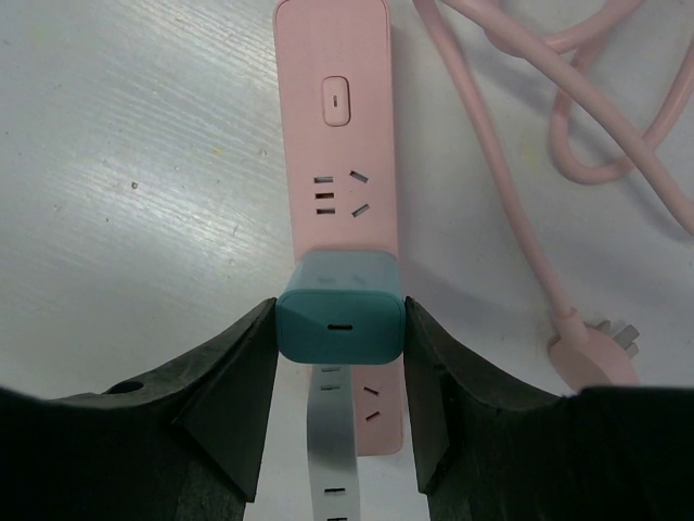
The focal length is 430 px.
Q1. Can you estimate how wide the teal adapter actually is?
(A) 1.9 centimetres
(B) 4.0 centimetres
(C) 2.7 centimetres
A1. (B) 4.0 centimetres

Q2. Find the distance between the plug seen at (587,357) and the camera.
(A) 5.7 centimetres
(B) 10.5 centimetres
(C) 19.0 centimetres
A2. (C) 19.0 centimetres

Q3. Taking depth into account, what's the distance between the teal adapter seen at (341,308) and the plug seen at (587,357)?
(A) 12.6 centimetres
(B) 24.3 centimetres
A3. (A) 12.6 centimetres

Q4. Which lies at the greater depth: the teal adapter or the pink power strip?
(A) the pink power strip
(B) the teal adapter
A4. (A) the pink power strip

